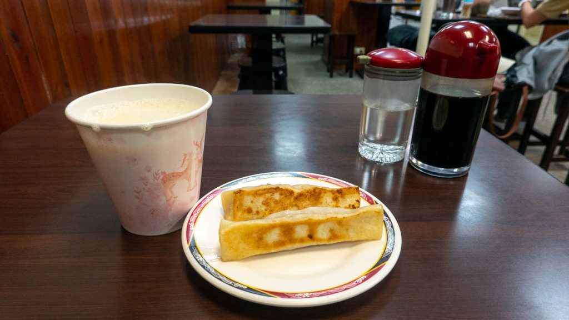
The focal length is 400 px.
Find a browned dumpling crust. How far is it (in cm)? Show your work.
Pixel: (299, 230)
Opposite edges: (219, 241), (382, 218)
Span in pixels = √((382 − 219)² + (241 − 218)²) = 165 px
Actual span ≈ 11.4 cm
Depth = focal length × actual span ÷ span in pixels = 400 × 11.4 ÷ 165 = 27.6 cm
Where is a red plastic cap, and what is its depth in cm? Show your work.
Pixel: (464, 51)
Opposite edges: (425, 54), (499, 49)
Span in pixels = √((499 − 425)² + (54 − 49)²) = 74 px
Actual span ≈ 6.8 cm
Depth = focal length × actual span ÷ span in pixels = 400 × 6.8 ÷ 74 = 36.8 cm
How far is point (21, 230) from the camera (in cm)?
32.2
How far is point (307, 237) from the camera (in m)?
0.280
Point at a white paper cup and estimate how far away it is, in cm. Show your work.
Pixel: (147, 156)
Opposite edges: (125, 86), (170, 231)
Span in pixels = √((170 − 125)² + (231 − 86)²) = 152 px
Actual span ≈ 11.0 cm
Depth = focal length × actual span ÷ span in pixels = 400 × 11.0 ÷ 152 = 28.9 cm
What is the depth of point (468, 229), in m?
0.329
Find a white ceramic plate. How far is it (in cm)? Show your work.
Pixel: (289, 266)
Opposite edges: (181, 240), (393, 264)
Span in pixels = √((393 − 181)² + (264 − 240)²) = 213 px
Actual span ≈ 14.3 cm
Depth = focal length × actual span ÷ span in pixels = 400 × 14.3 ÷ 213 = 26.9 cm
